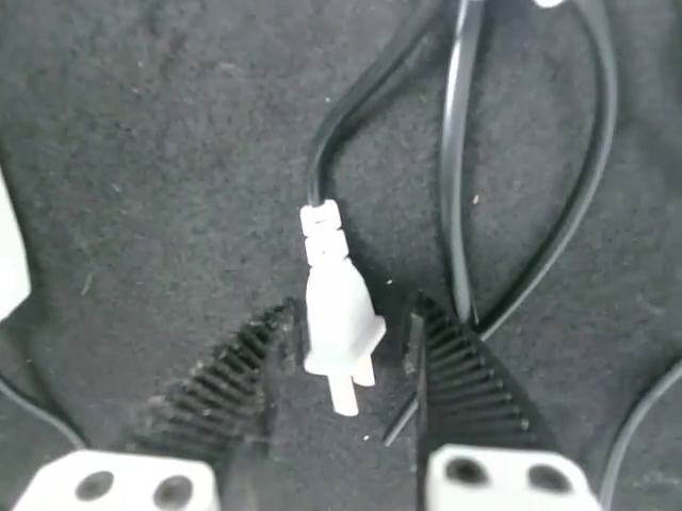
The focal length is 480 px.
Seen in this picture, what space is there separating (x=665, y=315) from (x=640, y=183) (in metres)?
0.041

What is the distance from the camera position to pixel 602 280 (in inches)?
4.86

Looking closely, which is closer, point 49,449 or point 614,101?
point 614,101

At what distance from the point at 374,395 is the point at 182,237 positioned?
73mm

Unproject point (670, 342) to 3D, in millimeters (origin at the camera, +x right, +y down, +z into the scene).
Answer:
(91, 26, 132)

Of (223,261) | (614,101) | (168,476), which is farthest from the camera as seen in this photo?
(223,261)

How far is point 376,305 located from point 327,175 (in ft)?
0.128

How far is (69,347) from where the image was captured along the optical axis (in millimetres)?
142

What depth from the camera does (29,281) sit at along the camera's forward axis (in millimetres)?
131

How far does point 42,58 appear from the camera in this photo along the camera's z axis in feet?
0.337

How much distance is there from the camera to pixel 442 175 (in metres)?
0.110

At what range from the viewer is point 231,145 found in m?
0.110

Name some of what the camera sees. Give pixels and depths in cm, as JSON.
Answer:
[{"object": "white plug", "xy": [339, 320], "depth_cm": 11.4}]

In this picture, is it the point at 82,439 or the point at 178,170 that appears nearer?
the point at 178,170

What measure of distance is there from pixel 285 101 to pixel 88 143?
0.153 feet

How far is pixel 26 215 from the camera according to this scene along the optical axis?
121 millimetres

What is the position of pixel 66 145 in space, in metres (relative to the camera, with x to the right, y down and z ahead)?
(-0.062, -0.024, 0.112)

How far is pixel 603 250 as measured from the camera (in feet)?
0.392
